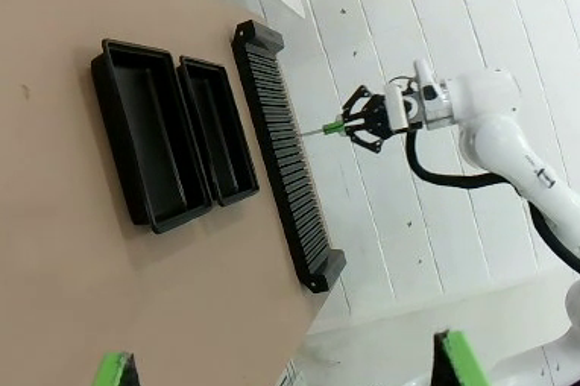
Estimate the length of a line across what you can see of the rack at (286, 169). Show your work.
True size ≈ 47.9 cm
Edges: (250, 22), (326, 291)
Apparent size = √((326 - 250)² + (291 - 22)²) = 280 px
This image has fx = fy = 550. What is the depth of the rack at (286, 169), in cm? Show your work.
Distance from the camera = focal length · true size / apparent size = 550 · 47.9 / 280 = 94.1 cm
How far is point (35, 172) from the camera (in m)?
0.39
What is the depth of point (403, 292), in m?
2.07
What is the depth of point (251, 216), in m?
0.79
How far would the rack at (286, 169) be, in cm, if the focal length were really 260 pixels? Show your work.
Distance from the camera = focal length · true size / apparent size = 260 · 47.9 / 280 = 44.5 cm
